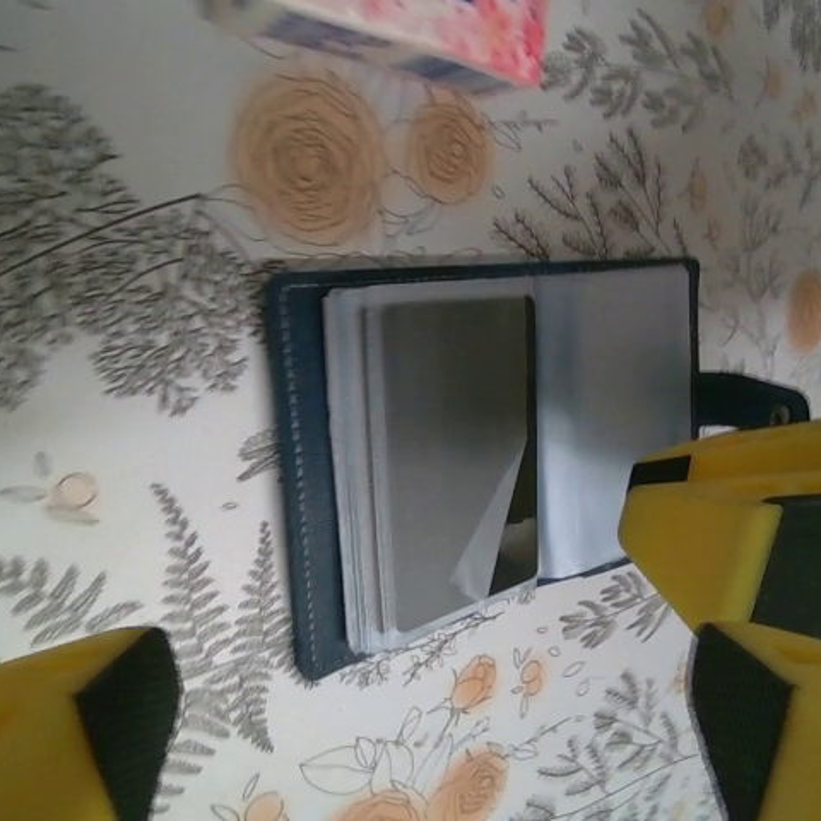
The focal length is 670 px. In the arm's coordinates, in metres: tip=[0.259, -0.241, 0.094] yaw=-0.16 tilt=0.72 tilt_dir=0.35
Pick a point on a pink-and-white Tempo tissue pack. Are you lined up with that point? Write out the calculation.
Pink-and-white Tempo tissue pack: at (476, 47)
Spot straight below the gripper: (224, 528)
Offset right in the picture ≈ 0.051 m
Offset up in the picture ≈ 0.109 m
Picture right, in the arm's axes = (cos(yaw), sin(yaw)) = (cos(-0.16), sin(-0.16)) = (0.987, -0.159)
Picture up, in the arm's axes = (-sin(yaw), cos(yaw)) = (0.159, 0.987)
Move = offset right × picture right + offset up × picture up = 0.051 × (0.987, -0.159) + 0.109 × (0.159, 0.987) = (0.068, 0.099) m
Target = tip + move = (0.259, -0.241) + (0.068, 0.099) = (0.327, -0.142) m
Length of the move = √(0.068² + 0.099²) = 0.120 m
Lined up (within 0.02 m)? 0.120 ≥ 0.02, so no
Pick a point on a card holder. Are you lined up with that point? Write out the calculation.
Card holder: at (606, 349)
Spot straight below the gripper: (224, 528)
Offset right in the picture ≈ 0.120 m
Offset up in the picture ≈ 0.039 m
Picture right, in the arm's axes = (cos(yaw), sin(yaw)) = (cos(-0.16), sin(-0.16)) = (0.987, -0.159)
Picture up, in the arm's axes = (-sin(yaw), cos(yaw)) = (0.159, 0.987)
Move = offset right × picture right + offset up × picture up = 0.120 × (0.987, -0.159) + 0.039 × (0.159, 0.987) = (0.125, 0.019) m
Target = tip + move = (0.259, -0.241) + (0.125, 0.019) = (0.384, -0.222) m
Length of the move = √(0.125² + 0.019²) = 0.126 m
Lined up (within 0.02 m)? 0.126 ≥ 0.02, so no
